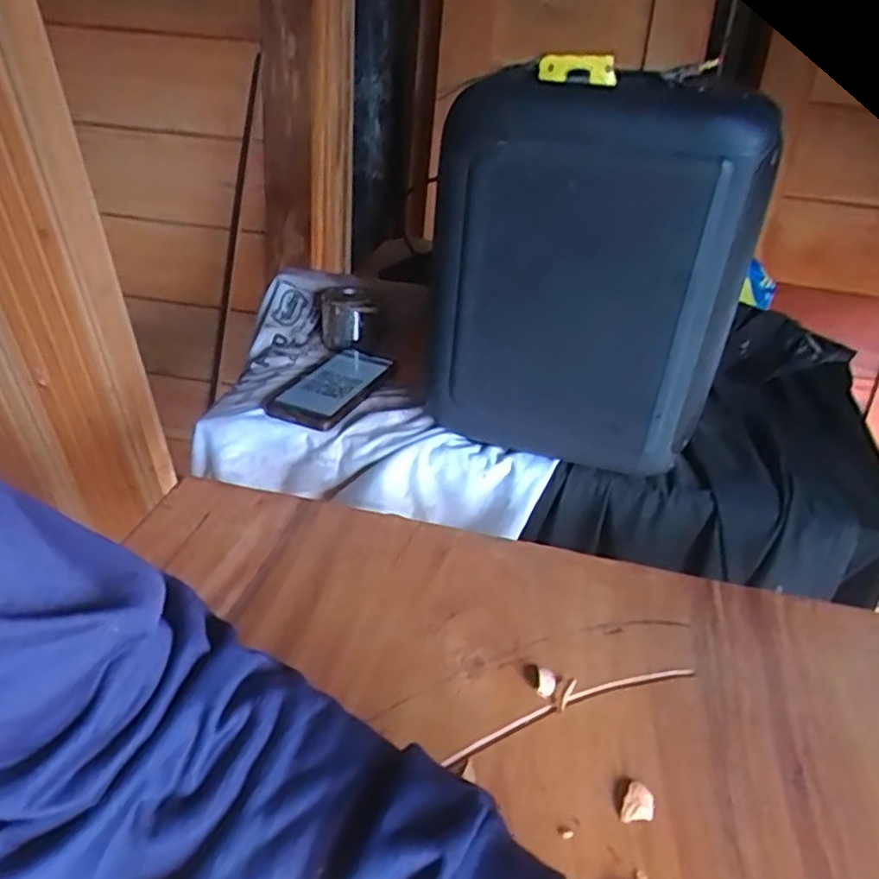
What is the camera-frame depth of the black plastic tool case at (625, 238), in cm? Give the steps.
Opposite edges: (604, 57), (604, 468)
Actual span across the line of sight: about 35.5 cm
Span in pixels = 468 - 57 = 411 px
Focal length: about 680 px
Distance from the camera = focal length * actual span / span in pixels = 680 * 35.5 / 411 = 58.7 cm
